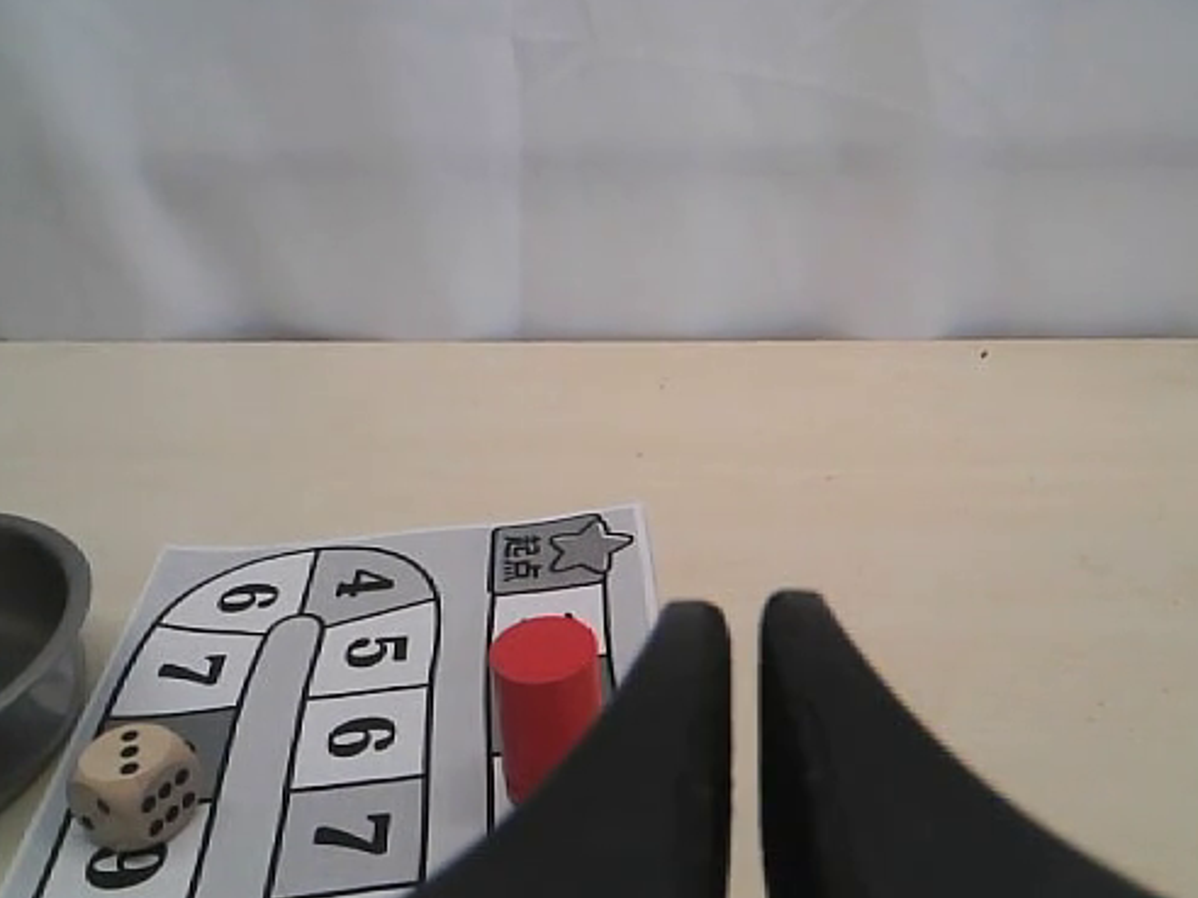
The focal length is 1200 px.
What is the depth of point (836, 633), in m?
0.103
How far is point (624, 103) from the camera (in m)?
0.663
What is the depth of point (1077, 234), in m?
0.684
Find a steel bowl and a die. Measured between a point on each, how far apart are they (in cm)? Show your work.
Steel bowl: at (3, 580), depth ≈ 47.3 cm
Die: at (132, 782), depth ≈ 37.0 cm
Gap in the image plane ≈ 10.9 cm
Depth gap = 47.3 - 37.0 = 10.3 cm
Straight-line distance = sqrt(gap in the image plane^2 + depth gap^2) = sqrt(10.9^2 + 10.3^2) = 15.0 cm
